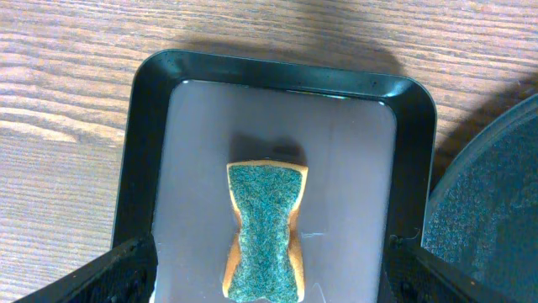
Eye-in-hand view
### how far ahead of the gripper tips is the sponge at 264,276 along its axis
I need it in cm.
about 4.7 cm

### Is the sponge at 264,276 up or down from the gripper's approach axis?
down

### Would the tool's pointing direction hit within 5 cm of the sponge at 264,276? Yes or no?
no

